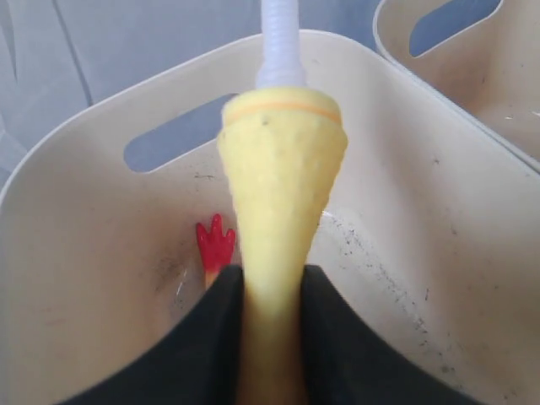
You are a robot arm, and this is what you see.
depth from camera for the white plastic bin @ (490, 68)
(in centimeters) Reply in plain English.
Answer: Seen from the camera, the white plastic bin @ (490, 68) lies at a depth of 30.2 cm.
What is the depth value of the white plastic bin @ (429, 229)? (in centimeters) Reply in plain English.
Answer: In camera coordinates, the white plastic bin @ (429, 229) has a depth of 20.5 cm.
